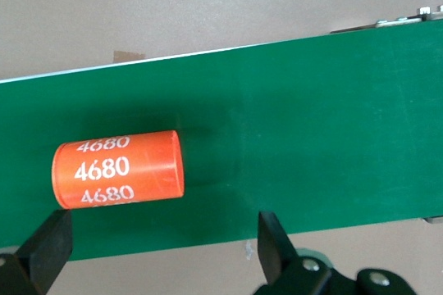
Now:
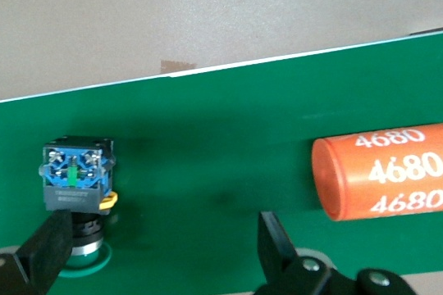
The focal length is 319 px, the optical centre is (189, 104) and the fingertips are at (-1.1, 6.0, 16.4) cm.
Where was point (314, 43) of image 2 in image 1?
[249, 38]
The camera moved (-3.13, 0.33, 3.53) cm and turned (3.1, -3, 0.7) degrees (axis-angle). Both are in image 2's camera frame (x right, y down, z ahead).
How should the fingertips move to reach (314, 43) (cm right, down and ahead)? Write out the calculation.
Same point in image 1: (249, 38)
Lens distortion: small
Without the rotation = (249, 38) rotated by (-3.1, 3, -0.7) degrees = (265, 54)
Disparity in x = 265 − 314 = -49 px
Pixels from centre = 265 − 189 = 76 px
Depth = (focal length × move right − pixels from centre × move ahead) / disparity = (319 × (-3.13) − 76 × 3.53) / (-49) = (-998.47 − 268.28) / (-49) = -1266.75 / (-49) = 25.9 cm
Right of the camera ≈ 10.3 cm
Down from the camera ≈ -5.1 cm
From the fingertips = (right, down, depth) − fingertips = (10.3, -5.1, 25.9) − (-1.1, 6.0, 16.4) = (11.4, -11.1, 9.5) cm
Between the fingers? no
